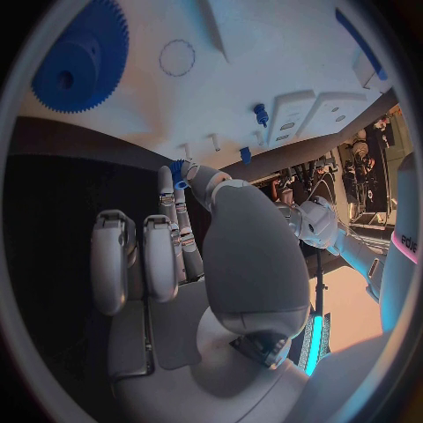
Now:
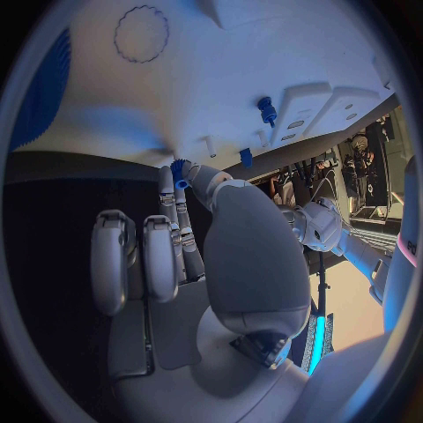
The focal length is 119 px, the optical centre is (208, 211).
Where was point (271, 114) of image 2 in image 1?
[264, 117]
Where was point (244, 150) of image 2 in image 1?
[244, 148]
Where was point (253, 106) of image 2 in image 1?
[250, 111]
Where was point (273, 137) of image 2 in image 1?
[269, 138]
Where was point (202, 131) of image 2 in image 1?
[209, 129]
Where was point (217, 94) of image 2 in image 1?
[222, 101]
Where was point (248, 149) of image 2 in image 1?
[247, 148]
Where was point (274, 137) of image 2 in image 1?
[270, 138]
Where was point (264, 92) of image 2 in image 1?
[259, 100]
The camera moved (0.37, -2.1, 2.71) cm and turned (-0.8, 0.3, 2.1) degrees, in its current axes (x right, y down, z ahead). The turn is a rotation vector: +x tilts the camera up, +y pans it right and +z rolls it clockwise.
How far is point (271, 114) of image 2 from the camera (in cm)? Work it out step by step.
Match in image 1: (264, 117)
Lens distortion: too large to triangulate
Depth ≈ 8.5 cm
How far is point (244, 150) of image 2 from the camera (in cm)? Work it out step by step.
Match in image 1: (244, 148)
Lens distortion: too large to triangulate
Depth ≈ 19.1 cm
